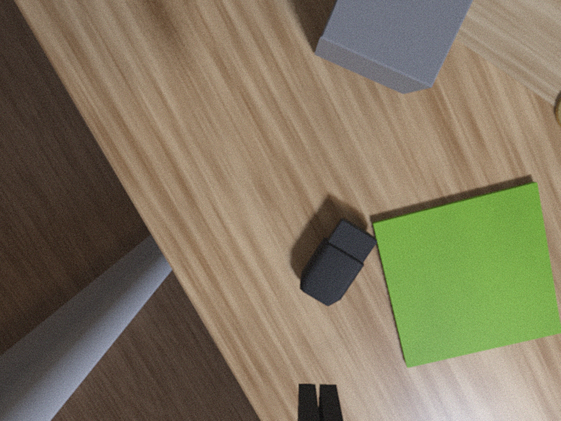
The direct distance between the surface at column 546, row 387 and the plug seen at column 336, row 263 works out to 13.1 cm.
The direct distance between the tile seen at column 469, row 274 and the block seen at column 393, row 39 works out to 12.1 cm.
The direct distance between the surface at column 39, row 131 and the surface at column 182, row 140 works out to 65.3 cm.
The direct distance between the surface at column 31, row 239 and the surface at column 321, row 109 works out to 53.8 cm.
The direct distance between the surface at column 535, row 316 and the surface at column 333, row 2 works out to 17.8 cm.
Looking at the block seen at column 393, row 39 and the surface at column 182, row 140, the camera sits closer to the block seen at column 393, row 39.
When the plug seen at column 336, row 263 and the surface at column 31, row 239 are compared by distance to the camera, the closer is the plug seen at column 336, row 263.
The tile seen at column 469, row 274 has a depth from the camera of 22.0 cm.
